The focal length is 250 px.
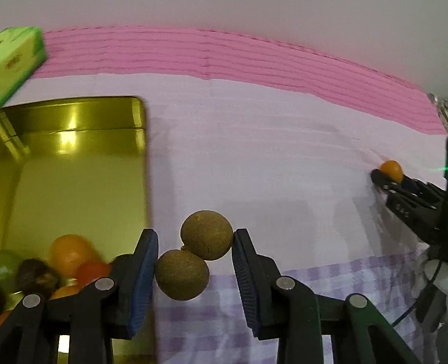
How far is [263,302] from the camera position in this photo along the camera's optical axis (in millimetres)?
72

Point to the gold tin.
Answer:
[55,180]

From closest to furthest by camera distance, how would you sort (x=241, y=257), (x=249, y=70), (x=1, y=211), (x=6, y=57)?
(x=241, y=257), (x=1, y=211), (x=6, y=57), (x=249, y=70)

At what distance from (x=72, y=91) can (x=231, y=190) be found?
23.6 centimetres

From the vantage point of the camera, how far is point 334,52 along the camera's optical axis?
1.452 ft

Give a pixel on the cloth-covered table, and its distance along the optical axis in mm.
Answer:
[278,156], 279 mm

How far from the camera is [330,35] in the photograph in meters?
0.407

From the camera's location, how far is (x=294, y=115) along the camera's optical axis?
1.046 feet

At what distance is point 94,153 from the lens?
0.228 meters

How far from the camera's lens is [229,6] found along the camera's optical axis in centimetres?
35.4

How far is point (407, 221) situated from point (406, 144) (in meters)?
0.247

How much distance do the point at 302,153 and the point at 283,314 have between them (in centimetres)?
24.4

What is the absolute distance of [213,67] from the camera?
1.108ft

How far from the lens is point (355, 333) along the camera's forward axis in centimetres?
5.5

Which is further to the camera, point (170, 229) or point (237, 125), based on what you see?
point (237, 125)

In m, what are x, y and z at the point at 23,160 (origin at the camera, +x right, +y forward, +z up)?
(-0.210, 0.202, 0.020)

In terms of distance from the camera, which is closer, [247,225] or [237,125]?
[247,225]

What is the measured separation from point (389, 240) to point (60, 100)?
15.82 inches

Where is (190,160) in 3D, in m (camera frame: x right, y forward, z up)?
(-0.033, 0.251, 0.021)
